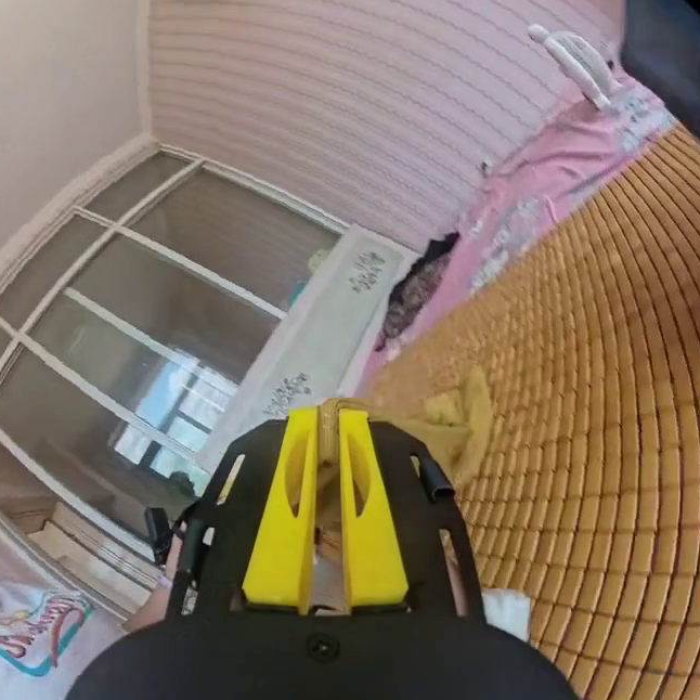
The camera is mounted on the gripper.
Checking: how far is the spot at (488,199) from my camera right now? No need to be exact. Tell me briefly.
It's roughly 141 centimetres from the lens.

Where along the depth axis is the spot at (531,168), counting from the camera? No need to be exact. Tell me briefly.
It's 104 centimetres away.

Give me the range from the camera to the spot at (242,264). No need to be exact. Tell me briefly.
208 centimetres or so.

